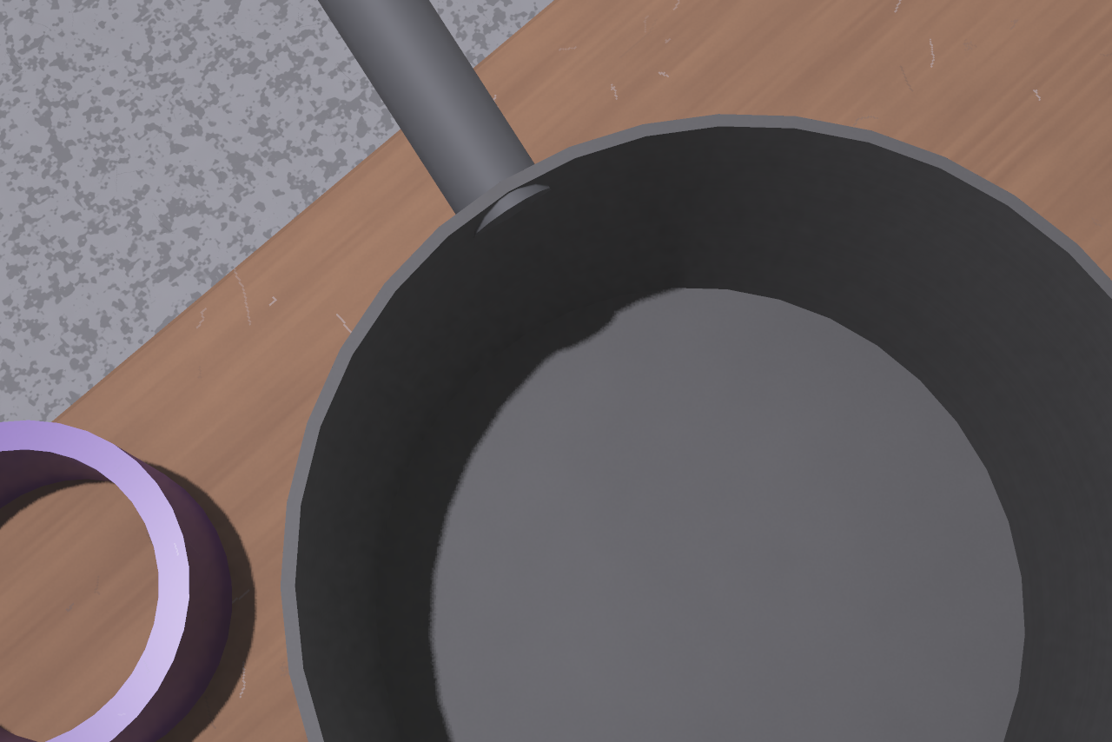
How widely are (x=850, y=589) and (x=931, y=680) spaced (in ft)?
0.111

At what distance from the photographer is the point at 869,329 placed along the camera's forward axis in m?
0.393

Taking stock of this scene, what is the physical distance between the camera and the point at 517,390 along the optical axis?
39.6cm

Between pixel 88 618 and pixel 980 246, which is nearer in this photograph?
pixel 980 246

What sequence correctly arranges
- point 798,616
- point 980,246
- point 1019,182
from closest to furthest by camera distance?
point 980,246 → point 798,616 → point 1019,182

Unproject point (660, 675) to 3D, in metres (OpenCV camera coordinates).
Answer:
(0.030, 0.087, 0.376)

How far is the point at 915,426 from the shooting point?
15.53 inches

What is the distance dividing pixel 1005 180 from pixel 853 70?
0.060 m

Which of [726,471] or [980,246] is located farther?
[726,471]

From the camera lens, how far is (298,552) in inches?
10.79

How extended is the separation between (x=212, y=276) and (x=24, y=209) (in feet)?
0.586

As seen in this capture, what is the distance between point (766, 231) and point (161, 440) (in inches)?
7.45

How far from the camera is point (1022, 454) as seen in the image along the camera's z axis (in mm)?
365

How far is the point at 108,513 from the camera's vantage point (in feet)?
1.279

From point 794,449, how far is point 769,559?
0.034 metres

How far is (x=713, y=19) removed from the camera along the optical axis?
43.1cm

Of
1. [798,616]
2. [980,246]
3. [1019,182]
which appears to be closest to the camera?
[980,246]

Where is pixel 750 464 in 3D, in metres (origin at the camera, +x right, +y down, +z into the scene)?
(0.058, 0.028, 0.391)

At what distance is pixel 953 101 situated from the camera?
425mm

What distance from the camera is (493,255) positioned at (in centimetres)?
32.1

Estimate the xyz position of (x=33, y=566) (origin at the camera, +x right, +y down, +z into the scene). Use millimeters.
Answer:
(-153, 57, 386)

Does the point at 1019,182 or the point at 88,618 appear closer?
the point at 88,618

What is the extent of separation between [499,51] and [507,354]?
0.103 meters
